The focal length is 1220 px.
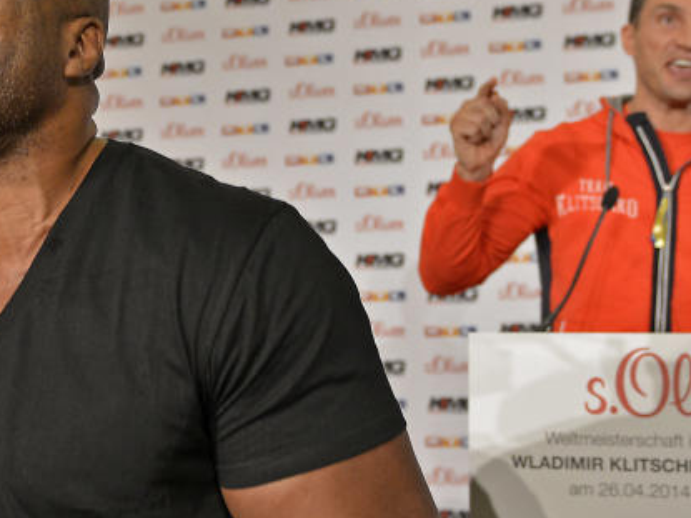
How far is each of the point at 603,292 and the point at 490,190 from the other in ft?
1.30

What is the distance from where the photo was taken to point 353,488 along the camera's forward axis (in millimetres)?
1082

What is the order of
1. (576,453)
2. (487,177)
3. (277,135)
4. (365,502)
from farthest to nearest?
(277,135) → (487,177) → (576,453) → (365,502)

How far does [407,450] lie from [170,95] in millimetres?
4118

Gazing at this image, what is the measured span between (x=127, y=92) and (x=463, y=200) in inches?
99.4

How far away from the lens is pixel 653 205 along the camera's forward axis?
10.4 feet

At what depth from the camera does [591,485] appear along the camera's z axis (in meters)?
2.10

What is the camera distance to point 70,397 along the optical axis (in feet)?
3.69

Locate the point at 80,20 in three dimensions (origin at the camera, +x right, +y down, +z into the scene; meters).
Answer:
(-0.29, -0.26, 1.35)

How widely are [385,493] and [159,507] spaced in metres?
0.21

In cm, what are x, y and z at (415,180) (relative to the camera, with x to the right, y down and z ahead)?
(28, -31, 484)

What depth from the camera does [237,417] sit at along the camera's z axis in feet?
3.63

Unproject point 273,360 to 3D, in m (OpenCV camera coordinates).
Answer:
(-0.07, 0.09, 1.11)

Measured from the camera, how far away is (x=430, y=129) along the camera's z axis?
487 cm

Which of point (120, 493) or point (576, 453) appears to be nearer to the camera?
point (120, 493)

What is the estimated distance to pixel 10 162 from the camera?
4.20 feet

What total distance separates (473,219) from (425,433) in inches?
70.0

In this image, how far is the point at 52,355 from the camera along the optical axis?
1.15 meters

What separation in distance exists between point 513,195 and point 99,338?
86.5 inches

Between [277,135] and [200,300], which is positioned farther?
[277,135]

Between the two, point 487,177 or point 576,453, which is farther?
point 487,177

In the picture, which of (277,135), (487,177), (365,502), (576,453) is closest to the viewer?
(365,502)

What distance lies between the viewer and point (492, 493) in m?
2.12
